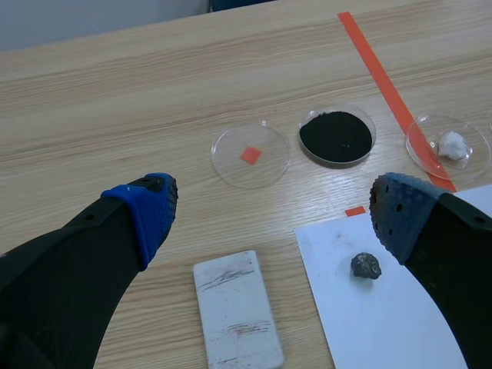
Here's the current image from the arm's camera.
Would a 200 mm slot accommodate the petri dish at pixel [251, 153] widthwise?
yes
